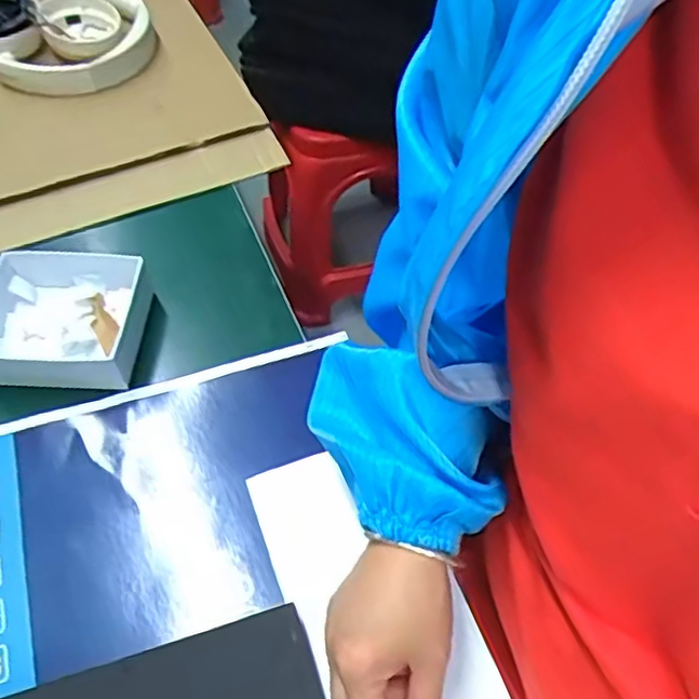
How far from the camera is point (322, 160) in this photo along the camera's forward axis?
3.656 ft

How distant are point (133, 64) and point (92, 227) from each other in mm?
186

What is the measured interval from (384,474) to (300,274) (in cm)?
99.2

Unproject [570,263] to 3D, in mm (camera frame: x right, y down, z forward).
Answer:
(62, -24, 193)

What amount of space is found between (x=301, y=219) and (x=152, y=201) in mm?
637

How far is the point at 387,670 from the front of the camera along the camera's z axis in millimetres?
323

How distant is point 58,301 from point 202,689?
30.7cm

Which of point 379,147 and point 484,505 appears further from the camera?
point 379,147

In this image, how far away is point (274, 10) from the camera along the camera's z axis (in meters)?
0.830

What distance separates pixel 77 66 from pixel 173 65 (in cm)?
11.7

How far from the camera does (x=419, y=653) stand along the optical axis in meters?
0.325

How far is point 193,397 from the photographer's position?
18.51 inches

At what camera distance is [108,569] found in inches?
15.83

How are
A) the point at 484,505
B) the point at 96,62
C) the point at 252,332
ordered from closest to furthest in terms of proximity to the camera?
the point at 484,505 < the point at 252,332 < the point at 96,62

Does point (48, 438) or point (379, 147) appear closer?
point (48, 438)

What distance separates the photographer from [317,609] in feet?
1.457

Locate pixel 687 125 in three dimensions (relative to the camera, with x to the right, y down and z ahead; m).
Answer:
(0.080, -0.053, 0.164)

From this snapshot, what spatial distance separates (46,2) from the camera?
2.201ft

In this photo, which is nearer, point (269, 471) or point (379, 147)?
point (269, 471)

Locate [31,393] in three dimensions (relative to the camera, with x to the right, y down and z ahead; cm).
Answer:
(-21.8, 3.1, 47.1)

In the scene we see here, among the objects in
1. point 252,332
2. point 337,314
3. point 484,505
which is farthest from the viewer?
point 337,314

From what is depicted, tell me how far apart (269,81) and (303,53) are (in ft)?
0.225

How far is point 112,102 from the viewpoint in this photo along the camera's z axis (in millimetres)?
673
